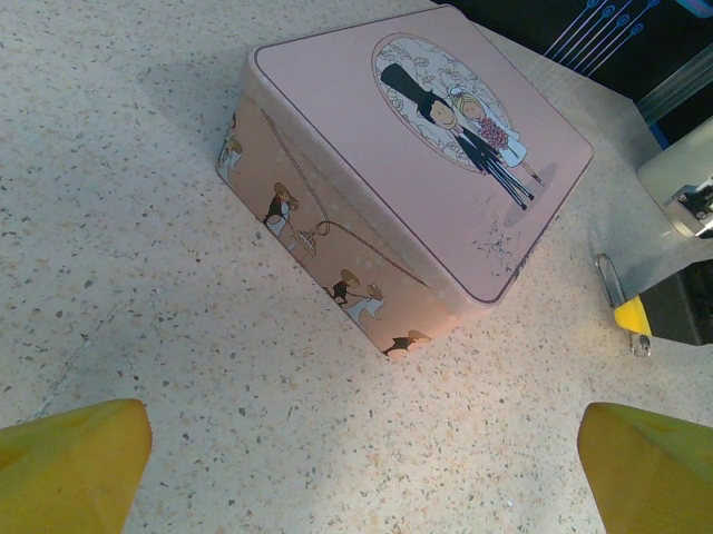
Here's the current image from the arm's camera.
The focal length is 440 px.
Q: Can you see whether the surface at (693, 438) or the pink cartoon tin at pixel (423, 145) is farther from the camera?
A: the pink cartoon tin at pixel (423, 145)
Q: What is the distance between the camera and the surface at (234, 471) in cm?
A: about 20.0 centimetres
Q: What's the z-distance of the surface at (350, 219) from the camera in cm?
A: about 22.4 centimetres
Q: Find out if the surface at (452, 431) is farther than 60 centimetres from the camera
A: nope
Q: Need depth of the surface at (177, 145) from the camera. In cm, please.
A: about 27.1 centimetres
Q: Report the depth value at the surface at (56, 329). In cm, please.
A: about 19.3 centimetres
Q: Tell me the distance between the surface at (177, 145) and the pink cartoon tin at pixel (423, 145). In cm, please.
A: about 15.3 centimetres
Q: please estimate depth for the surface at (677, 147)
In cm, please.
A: about 57.0 centimetres
